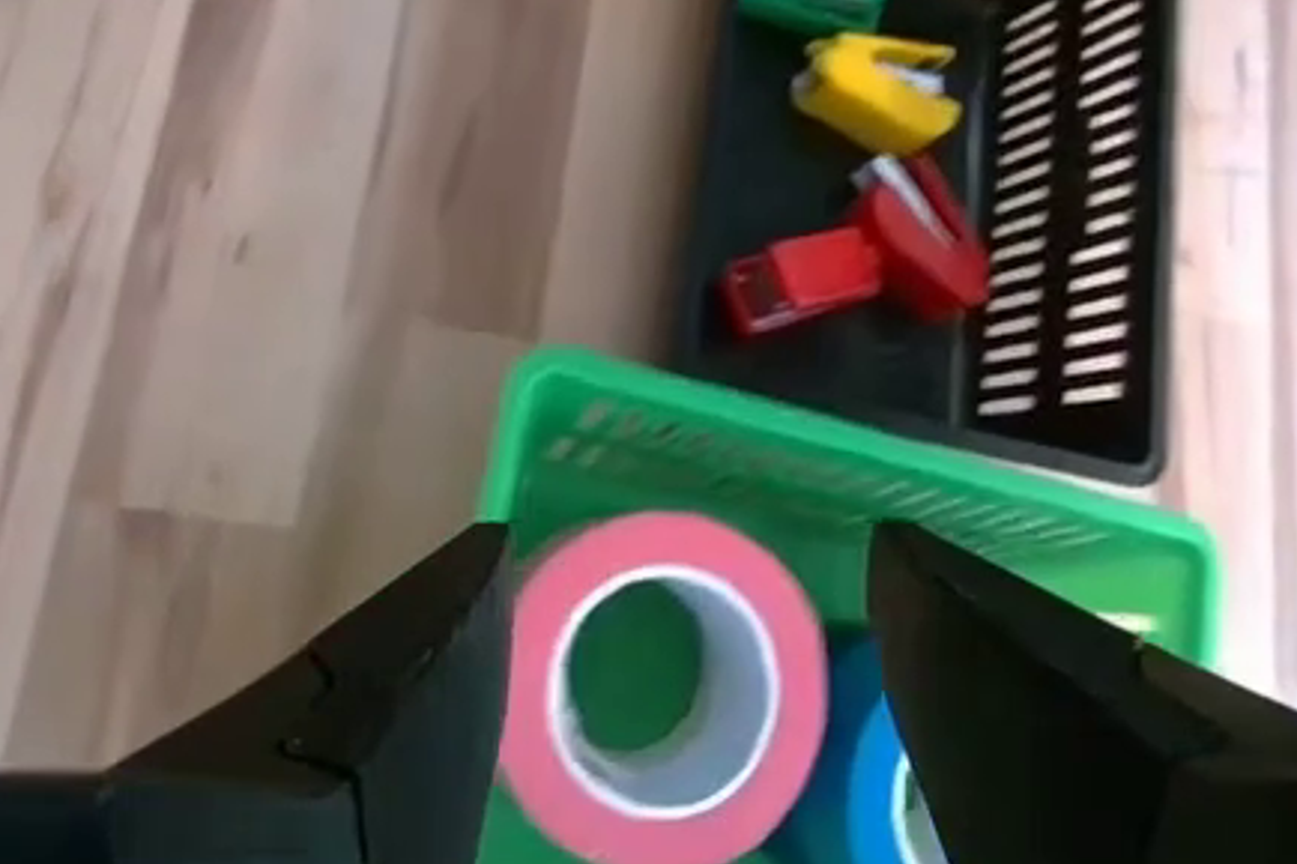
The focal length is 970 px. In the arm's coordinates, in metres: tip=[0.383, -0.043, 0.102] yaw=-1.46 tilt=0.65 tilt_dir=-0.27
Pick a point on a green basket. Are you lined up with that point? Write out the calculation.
Green basket: at (838, 500)
Going straight down, the gripper lands at: (579, 581)
Error right in the image ≈ 0.064 m
Error up in the image ≈ 0.020 m
Image right, in the arm's axes = (cos(yaw), sin(yaw)) = (cos(-1.46), sin(-1.46)) = (0.111, -0.994)
Image up, in the arm's axes = (-sin(yaw), cos(yaw)) = (0.994, 0.111)
Move = error right × image right + error up × image up = 0.064 × (0.111, -0.994) + 0.020 × (0.994, 0.111) = (0.027, -0.061) m
Target = tip + move = (0.383, -0.043) + (0.027, -0.061) = (0.410, -0.104) m
Length of the move = √(0.027² + (-0.061)²) = 0.067 m
Lined up (within 0.02 m)? 0.067 ≥ 0.02, so no
